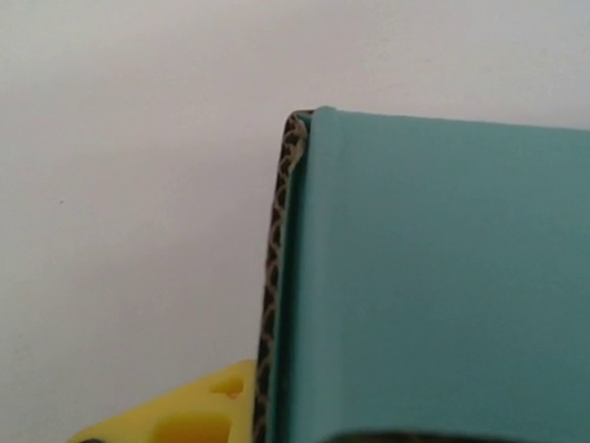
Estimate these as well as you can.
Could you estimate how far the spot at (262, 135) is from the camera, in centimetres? 17.8
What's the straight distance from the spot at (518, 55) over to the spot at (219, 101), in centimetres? 11.6
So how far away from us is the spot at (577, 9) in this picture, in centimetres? 20.5
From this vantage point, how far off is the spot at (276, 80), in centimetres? 18.9
